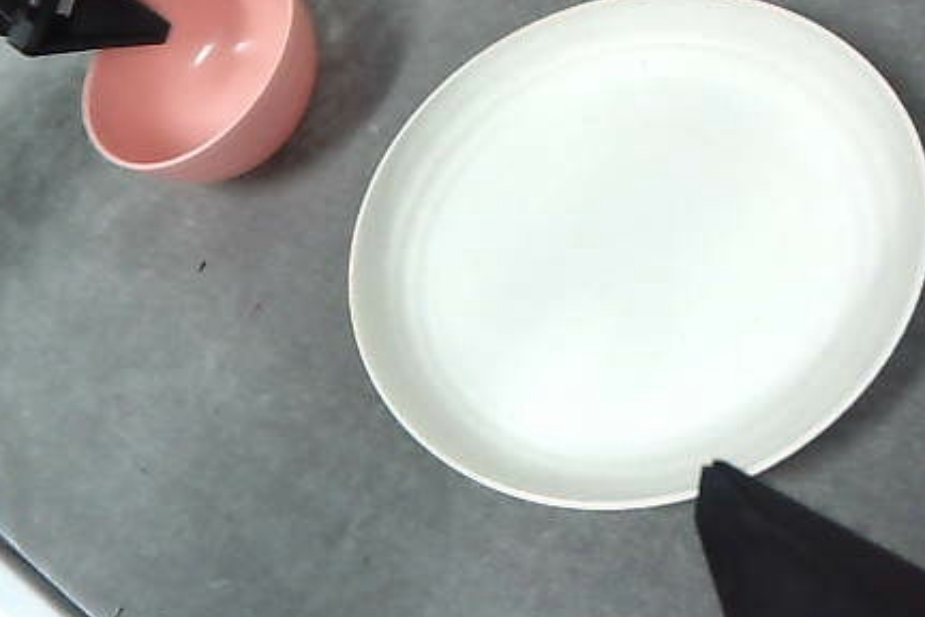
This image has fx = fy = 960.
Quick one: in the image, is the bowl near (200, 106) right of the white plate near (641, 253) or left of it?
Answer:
Left.
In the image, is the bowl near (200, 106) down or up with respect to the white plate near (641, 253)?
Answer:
Up.
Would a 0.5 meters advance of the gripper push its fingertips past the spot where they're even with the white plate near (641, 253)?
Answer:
Yes.
